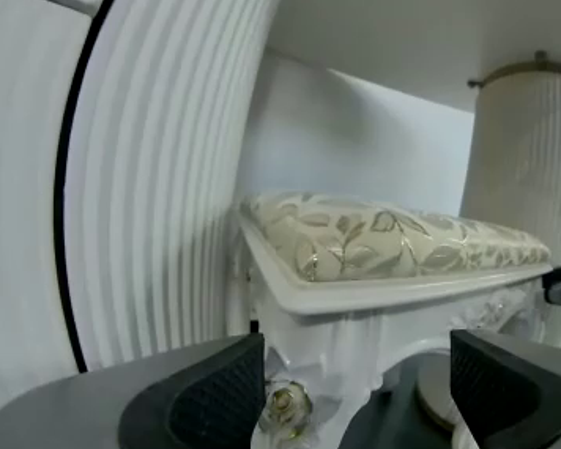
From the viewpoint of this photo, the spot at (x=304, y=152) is 57.2 cm away.
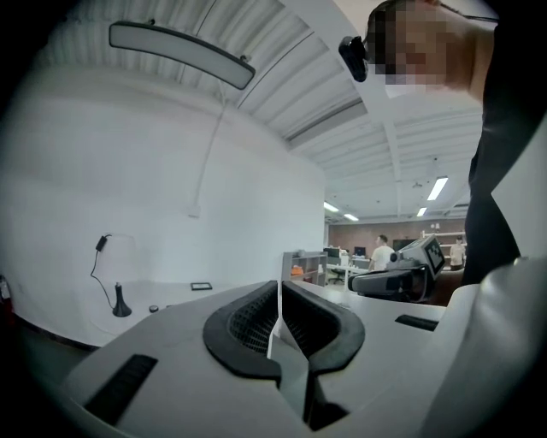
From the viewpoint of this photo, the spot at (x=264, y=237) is 128.0 cm away.
